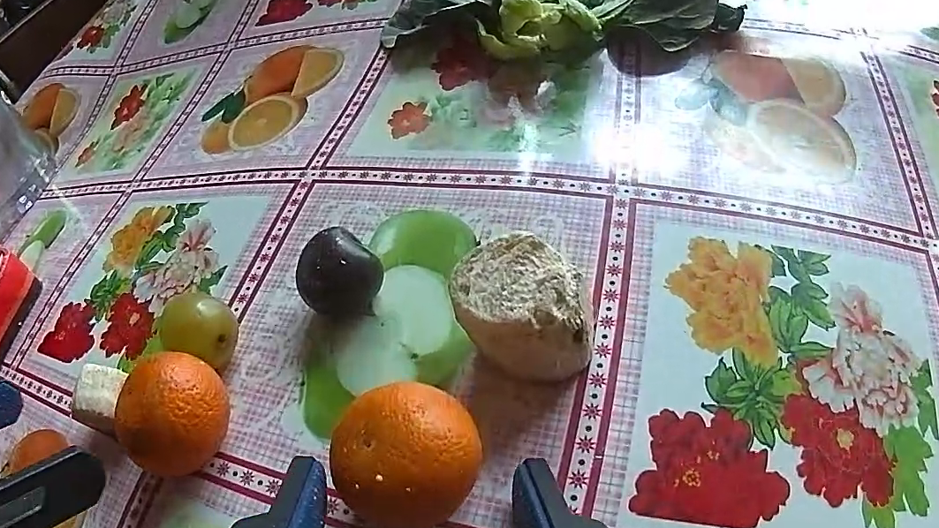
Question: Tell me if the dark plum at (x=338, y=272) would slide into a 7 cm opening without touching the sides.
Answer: Yes.

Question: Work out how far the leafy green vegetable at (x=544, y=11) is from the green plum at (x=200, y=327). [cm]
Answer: 18 cm.

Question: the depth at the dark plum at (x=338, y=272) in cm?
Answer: 16 cm.

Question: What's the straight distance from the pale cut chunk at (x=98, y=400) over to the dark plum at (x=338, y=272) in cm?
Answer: 9 cm.

